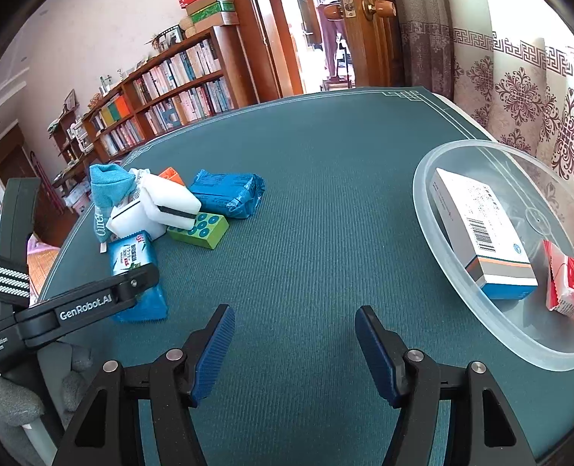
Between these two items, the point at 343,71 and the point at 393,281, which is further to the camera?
the point at 343,71

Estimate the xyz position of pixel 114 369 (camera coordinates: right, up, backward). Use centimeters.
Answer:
(-6.3, -4.8, -5.6)

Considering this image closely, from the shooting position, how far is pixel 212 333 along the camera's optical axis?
0.09 m

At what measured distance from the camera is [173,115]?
4.147ft

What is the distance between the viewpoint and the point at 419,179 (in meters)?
0.15

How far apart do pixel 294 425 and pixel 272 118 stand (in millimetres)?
422

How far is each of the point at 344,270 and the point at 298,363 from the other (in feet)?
0.23

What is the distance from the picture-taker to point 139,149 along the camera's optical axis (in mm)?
523

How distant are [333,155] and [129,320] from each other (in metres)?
0.27

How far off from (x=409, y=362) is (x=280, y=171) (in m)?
0.23

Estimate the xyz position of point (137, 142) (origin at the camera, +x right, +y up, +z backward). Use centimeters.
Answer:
(-117.7, 73.0, -147.3)

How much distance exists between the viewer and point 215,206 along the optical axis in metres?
0.21

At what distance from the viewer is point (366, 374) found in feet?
0.35

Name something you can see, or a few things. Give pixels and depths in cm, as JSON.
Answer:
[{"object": "medicine box", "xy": [483, 233], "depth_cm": 10.8}]

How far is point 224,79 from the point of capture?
3.428 ft

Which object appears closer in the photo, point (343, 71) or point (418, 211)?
point (418, 211)

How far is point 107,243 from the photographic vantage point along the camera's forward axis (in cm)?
24.7

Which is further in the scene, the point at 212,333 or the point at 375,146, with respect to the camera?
the point at 375,146
